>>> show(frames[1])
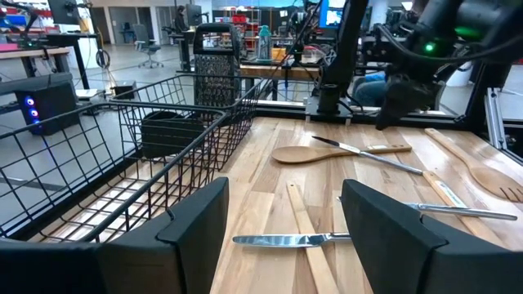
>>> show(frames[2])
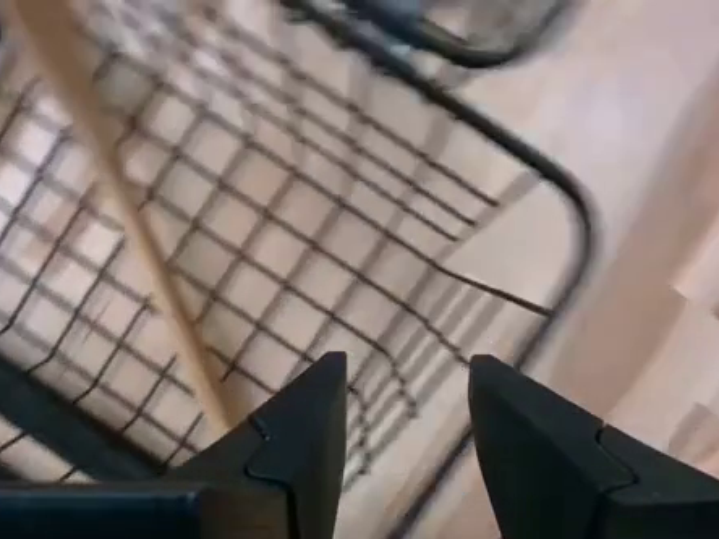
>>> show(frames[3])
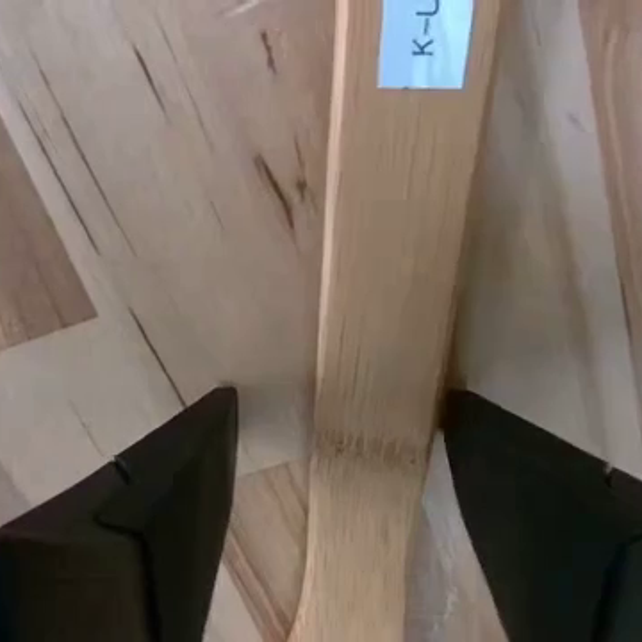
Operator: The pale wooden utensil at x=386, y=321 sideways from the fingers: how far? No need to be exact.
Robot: 5 mm to the right
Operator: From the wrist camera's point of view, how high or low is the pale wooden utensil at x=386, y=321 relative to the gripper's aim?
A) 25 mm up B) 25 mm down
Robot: A
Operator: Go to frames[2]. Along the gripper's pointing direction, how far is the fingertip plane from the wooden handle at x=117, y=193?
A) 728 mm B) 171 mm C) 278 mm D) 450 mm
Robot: B
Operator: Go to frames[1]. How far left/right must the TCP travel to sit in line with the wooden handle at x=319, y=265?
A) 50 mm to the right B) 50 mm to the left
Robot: A
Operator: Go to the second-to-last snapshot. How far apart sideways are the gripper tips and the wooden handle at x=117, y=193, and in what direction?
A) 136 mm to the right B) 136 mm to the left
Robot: B
